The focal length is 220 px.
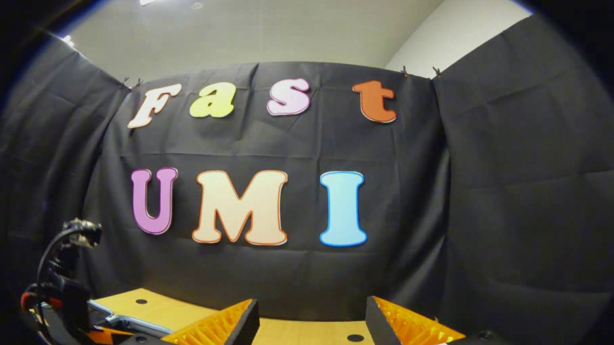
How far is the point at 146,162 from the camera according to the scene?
2.745ft

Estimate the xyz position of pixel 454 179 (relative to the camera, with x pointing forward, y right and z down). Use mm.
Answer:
(813, 657, 11)

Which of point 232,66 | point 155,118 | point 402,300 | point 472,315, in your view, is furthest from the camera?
point 232,66

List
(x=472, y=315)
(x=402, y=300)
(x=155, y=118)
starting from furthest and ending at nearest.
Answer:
(x=155, y=118) > (x=402, y=300) > (x=472, y=315)

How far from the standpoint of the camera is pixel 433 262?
0.743 m

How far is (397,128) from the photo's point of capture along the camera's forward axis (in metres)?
0.933

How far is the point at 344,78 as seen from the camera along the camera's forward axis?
3.374 feet

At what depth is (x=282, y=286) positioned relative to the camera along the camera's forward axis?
71.0 cm

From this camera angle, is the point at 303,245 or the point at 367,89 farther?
the point at 367,89

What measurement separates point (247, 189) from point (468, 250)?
92.7 cm

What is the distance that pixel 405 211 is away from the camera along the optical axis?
793 mm

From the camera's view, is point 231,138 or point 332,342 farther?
point 231,138

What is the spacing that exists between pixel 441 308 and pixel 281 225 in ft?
2.764

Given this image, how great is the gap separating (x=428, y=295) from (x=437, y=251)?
0.758ft

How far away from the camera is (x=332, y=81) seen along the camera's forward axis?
40.09 inches

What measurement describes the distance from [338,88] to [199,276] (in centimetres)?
115.1

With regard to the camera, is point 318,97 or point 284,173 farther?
point 318,97

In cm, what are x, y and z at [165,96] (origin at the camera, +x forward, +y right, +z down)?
(98.3, -79.8, -53.2)

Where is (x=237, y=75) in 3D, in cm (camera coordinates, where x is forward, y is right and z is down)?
(103.7, -37.6, -61.4)

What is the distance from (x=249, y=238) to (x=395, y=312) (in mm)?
732

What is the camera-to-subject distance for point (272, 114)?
948 mm

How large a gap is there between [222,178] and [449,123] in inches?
42.69

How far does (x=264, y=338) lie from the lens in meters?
0.510
